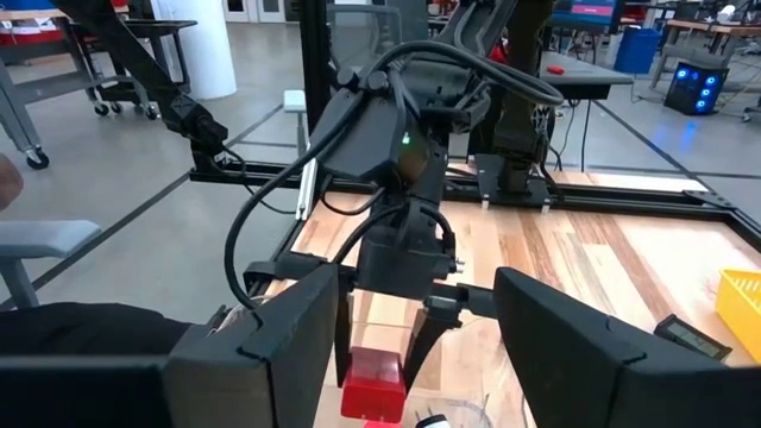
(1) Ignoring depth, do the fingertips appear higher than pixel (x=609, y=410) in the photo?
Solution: Yes.
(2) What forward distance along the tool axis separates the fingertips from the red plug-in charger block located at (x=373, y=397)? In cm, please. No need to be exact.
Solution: 12 centimeters.
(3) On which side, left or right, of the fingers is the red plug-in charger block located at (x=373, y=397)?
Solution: Left.
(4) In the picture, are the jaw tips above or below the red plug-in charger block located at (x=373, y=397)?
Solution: Above.
